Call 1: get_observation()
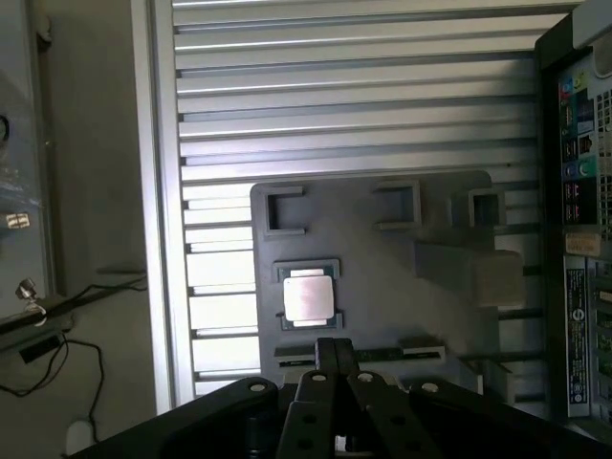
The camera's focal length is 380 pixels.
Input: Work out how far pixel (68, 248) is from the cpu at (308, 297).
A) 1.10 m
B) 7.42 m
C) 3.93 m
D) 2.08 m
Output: A
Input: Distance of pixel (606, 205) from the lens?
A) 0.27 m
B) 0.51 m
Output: A
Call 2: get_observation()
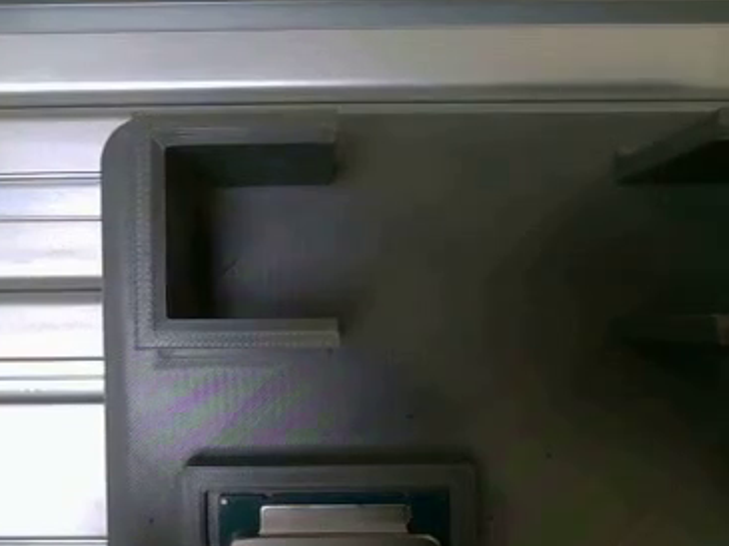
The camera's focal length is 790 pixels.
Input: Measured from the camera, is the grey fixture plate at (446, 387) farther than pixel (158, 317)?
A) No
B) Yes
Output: B
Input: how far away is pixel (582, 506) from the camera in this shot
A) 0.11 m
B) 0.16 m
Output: B
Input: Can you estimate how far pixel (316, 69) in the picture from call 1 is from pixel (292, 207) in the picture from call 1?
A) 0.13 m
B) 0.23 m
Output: A
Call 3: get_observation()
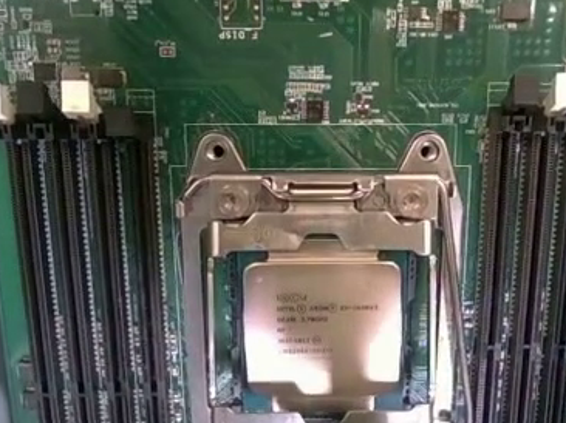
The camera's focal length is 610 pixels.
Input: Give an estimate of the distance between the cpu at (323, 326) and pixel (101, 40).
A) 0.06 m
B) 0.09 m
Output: B
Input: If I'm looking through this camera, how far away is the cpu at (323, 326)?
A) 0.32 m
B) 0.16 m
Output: B
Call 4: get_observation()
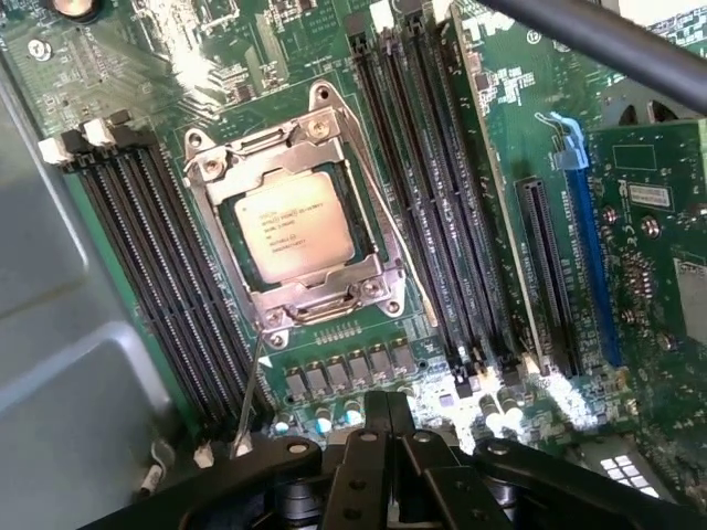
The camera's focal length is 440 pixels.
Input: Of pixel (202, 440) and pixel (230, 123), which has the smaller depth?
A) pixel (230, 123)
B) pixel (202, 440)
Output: A
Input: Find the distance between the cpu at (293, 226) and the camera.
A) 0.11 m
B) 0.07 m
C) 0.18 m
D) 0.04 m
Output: C
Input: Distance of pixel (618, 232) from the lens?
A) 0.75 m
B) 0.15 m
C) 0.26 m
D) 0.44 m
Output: B
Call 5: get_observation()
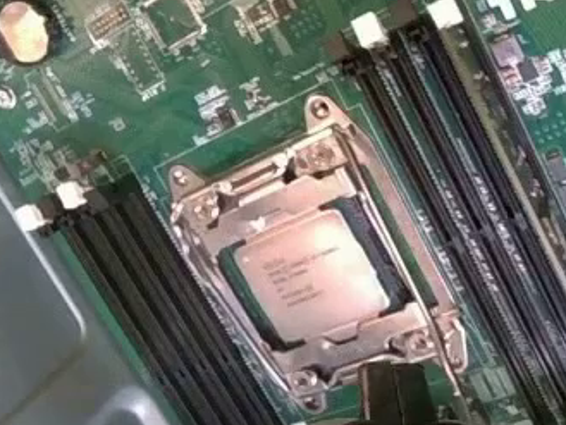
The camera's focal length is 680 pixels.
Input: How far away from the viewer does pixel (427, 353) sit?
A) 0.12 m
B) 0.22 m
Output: B
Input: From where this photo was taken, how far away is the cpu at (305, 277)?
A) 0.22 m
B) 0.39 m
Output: A
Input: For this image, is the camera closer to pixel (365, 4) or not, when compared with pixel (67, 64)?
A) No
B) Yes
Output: B
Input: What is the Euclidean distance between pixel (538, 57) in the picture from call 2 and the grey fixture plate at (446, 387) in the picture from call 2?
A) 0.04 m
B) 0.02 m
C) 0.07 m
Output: C
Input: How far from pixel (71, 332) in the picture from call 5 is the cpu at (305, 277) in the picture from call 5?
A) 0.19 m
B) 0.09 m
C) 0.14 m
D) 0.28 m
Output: B
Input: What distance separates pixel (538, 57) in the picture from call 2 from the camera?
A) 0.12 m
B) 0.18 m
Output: B
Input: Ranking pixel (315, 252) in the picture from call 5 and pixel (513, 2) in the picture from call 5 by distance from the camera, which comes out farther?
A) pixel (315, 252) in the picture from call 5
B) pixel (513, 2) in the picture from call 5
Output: A
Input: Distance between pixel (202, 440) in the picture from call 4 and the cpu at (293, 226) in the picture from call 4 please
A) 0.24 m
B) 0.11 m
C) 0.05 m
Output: B
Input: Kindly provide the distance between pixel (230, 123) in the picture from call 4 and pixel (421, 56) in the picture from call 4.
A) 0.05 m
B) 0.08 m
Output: B
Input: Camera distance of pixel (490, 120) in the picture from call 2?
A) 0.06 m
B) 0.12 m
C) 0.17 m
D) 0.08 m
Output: C
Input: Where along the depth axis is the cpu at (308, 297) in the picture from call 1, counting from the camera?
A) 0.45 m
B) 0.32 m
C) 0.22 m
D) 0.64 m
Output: B
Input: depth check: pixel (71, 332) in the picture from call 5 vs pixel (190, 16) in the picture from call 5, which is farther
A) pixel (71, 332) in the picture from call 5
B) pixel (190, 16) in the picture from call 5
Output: A
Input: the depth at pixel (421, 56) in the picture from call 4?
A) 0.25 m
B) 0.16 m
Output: B
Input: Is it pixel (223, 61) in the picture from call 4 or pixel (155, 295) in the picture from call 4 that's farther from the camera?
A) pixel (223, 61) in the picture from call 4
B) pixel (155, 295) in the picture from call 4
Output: B
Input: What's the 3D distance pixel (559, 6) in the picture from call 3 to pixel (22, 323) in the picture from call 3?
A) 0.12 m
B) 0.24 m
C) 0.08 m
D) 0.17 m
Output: D
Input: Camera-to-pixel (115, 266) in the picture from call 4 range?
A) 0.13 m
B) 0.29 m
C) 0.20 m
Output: C
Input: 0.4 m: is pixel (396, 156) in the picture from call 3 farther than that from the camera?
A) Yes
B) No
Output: B
